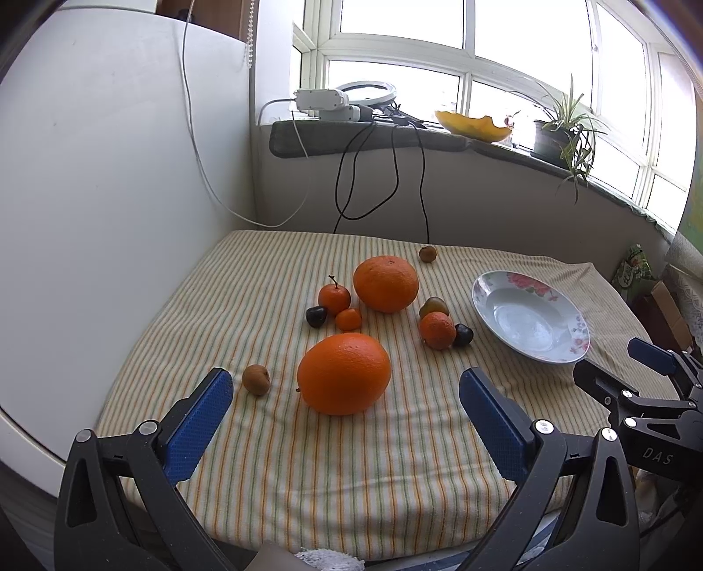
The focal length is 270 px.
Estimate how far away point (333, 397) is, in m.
0.181
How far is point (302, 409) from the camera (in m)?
0.206
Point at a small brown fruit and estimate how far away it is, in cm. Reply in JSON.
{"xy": [255, 377], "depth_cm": 20.7}
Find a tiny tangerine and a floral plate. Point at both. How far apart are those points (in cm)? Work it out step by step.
Tiny tangerine: pixel (335, 298), depth ≈ 29.1 cm
Floral plate: pixel (533, 318), depth ≈ 29.8 cm
Gap across the image ≈ 26.3 cm
Depth gap = 29.8 − 29.1 = 0.7 cm
Straight-line distance = √(gap across the image² + depth gap²) = √(26.3² + 0.7²) = 26.3 cm
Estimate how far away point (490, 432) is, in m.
0.074
